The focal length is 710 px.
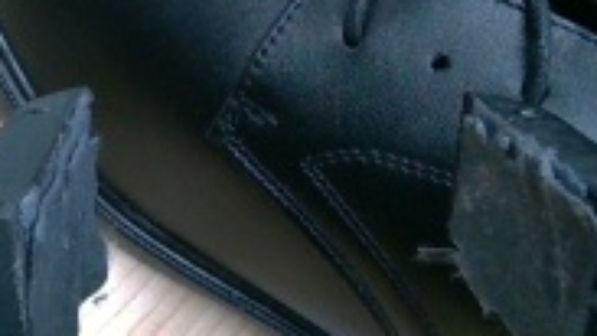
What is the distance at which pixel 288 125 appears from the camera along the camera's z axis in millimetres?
140

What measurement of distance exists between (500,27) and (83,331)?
0.390 feet

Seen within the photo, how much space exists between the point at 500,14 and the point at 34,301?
0.098 meters

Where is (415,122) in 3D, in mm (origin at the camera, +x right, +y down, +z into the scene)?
(21, -9, 134)

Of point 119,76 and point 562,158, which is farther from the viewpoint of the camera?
point 119,76

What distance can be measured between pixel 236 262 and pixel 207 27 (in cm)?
5.5

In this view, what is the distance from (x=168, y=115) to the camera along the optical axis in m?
0.151

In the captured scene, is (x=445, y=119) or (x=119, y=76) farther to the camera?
(x=119, y=76)

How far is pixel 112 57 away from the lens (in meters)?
0.154

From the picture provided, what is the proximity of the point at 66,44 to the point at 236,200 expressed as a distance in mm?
55

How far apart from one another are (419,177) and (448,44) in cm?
2.5

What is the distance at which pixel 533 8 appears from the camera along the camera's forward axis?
0.431 ft

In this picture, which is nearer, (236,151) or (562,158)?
(562,158)

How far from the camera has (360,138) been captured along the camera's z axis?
0.136 m

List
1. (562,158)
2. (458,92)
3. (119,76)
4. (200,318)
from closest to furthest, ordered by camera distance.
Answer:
(562,158) < (458,92) < (119,76) < (200,318)

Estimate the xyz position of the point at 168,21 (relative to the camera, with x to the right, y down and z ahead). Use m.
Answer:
(-0.028, -0.031, 0.148)

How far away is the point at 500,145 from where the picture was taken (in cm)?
9.4

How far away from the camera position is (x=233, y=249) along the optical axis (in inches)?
6.43

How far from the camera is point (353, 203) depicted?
13.8 centimetres

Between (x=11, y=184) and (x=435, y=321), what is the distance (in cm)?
9.0

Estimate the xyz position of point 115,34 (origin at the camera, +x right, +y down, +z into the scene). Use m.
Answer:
(-0.041, -0.030, 0.153)

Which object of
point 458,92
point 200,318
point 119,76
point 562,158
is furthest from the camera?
point 200,318

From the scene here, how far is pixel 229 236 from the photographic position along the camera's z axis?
16.1cm
